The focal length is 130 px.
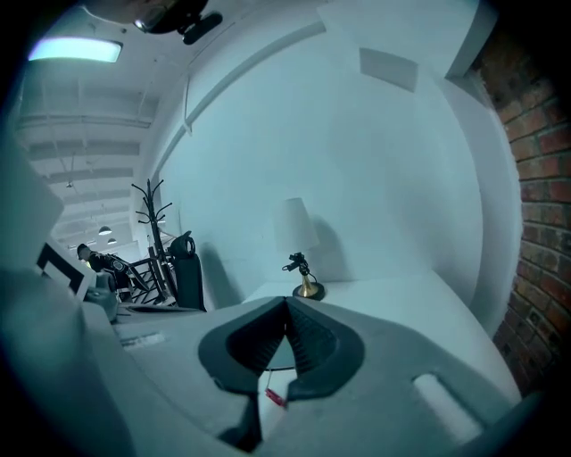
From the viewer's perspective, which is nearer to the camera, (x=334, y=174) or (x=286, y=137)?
(x=334, y=174)

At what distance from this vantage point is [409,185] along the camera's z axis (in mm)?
379

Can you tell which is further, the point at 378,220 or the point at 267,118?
the point at 267,118

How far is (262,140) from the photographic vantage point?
24.64 inches

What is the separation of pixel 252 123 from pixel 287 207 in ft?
1.972

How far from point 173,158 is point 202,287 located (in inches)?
57.83

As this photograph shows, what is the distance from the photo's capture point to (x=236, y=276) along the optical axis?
2.851 ft

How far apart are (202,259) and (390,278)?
1.308 meters

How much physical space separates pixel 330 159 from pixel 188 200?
1194 millimetres

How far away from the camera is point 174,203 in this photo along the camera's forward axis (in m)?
1.229

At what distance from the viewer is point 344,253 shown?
0.528 meters

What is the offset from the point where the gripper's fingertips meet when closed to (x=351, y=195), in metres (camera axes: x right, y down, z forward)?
(0.258, -0.180, 0.379)

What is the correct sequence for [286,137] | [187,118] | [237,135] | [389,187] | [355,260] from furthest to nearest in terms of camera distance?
[187,118] > [237,135] > [286,137] > [355,260] > [389,187]

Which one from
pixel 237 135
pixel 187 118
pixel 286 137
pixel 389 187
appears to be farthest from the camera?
pixel 187 118

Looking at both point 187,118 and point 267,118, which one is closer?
point 267,118

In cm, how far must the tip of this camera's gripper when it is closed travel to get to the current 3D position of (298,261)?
40.0

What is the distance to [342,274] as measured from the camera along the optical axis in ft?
1.782

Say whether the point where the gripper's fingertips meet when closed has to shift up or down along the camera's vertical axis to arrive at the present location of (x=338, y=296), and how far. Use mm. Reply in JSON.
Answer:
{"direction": "down", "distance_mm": 202}

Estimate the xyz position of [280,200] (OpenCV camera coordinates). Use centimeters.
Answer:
(-2.8, -13.5, 63.0)

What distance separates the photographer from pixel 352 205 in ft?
1.604

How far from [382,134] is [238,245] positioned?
0.916 meters

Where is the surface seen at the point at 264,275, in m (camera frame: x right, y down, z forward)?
(-0.126, 0.269, 0.747)

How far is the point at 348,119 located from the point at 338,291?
2.298ft

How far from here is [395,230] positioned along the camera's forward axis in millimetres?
425

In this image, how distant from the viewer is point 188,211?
3.521 feet

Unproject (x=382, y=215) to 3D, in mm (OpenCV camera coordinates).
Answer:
(359, -49, 442)

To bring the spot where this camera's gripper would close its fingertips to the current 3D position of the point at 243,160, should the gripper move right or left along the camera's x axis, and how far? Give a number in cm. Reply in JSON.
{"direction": "left", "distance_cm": 24.0}
